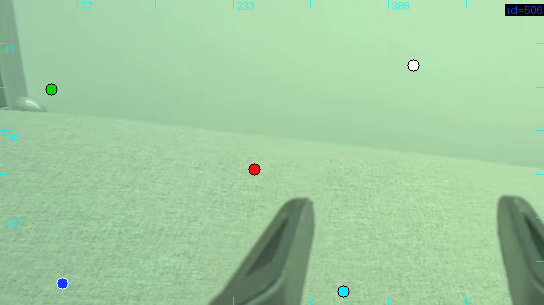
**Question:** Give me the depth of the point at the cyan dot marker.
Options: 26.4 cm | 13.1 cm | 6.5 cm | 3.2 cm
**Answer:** 26.4 cm

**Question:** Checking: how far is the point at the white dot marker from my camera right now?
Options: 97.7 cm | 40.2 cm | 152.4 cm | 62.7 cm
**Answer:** 62.7 cm

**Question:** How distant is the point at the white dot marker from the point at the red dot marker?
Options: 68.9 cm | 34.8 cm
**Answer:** 34.8 cm

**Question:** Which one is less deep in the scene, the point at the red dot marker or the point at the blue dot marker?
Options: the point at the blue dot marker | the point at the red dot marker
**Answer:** the point at the blue dot marker

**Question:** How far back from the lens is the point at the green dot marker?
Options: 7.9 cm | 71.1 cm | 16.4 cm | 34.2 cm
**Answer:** 71.1 cm

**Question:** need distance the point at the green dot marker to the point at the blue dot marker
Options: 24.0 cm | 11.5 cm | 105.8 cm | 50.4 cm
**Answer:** 50.4 cm

